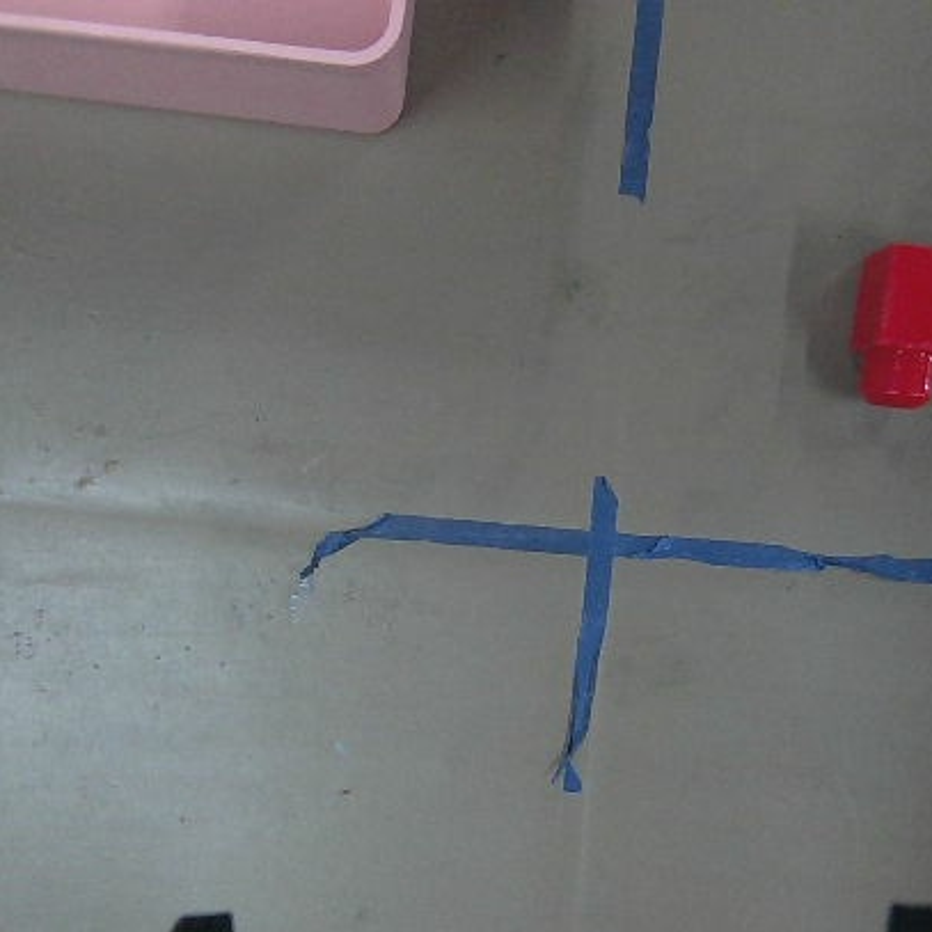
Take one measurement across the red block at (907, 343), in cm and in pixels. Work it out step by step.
Real size ≈ 5.8 cm
Endpoints: (898, 405), (923, 245)
Size in pixels = √((923 − 898)² + (405 − 245)²) = 162 px
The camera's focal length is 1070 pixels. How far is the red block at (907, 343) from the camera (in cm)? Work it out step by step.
Depth = focal length × real size / size in pixels = 1070 × 5.8 / 162 = 38.3 cm
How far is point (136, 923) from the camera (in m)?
0.441
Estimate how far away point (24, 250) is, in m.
0.416
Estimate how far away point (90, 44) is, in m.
0.327
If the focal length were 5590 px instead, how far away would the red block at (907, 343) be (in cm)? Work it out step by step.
Depth = focal length × real size / size in pixels = 5590 × 5.8 / 162 = 200.1 cm
